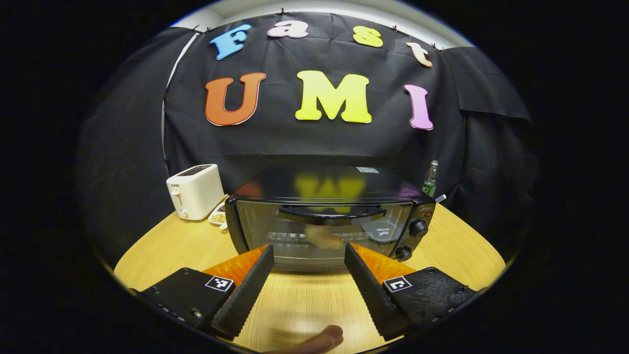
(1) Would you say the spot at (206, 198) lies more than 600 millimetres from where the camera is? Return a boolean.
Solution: false
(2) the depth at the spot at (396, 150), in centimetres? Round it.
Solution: About 62 centimetres.
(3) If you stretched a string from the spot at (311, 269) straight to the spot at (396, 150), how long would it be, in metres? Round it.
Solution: I'd say 0.63 metres.
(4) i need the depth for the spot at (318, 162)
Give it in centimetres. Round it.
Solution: 63 centimetres or so.
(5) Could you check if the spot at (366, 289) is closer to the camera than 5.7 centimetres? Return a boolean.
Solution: false
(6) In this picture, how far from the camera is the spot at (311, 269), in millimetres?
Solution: It's about 240 millimetres away.
